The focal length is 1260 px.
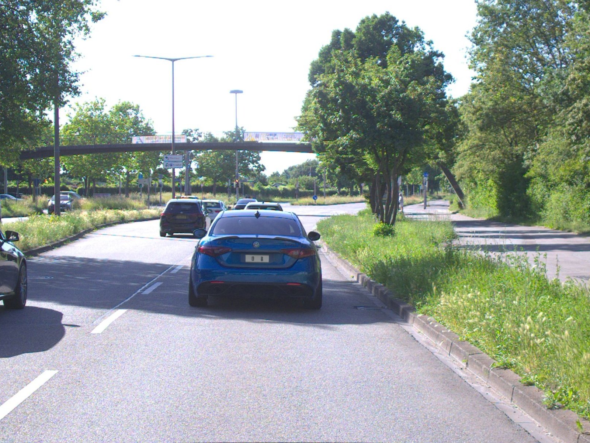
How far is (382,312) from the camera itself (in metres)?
18.1

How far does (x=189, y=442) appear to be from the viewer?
26.4ft

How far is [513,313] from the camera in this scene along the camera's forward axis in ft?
37.3

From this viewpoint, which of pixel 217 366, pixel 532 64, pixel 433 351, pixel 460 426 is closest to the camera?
pixel 460 426

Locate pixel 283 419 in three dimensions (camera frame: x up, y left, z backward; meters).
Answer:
(-1.41, 0.08, -9.07)

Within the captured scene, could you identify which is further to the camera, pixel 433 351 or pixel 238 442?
pixel 433 351

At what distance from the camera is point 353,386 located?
415 inches

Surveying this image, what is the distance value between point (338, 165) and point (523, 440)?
64.0 m

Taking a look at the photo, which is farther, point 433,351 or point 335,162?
point 335,162

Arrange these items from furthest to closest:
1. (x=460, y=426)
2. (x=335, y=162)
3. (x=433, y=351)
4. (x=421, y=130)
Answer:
(x=335, y=162), (x=421, y=130), (x=433, y=351), (x=460, y=426)

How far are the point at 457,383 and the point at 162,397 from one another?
2633mm

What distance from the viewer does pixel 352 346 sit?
13.6 meters

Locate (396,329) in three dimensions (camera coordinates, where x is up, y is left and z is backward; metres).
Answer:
(-1.32, -1.25, -15.57)

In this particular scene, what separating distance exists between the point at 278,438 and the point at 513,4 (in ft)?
199

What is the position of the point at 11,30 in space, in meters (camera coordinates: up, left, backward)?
(4.55, 6.81, -30.20)

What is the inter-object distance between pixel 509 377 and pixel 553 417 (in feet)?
5.56

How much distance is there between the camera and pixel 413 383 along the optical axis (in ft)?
35.7

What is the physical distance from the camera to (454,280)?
1853cm

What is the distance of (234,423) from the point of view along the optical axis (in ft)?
29.1

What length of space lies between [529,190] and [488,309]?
55.0 meters

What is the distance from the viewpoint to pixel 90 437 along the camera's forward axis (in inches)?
321

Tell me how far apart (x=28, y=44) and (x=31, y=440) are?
25.7 m

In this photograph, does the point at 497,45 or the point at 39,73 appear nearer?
the point at 39,73
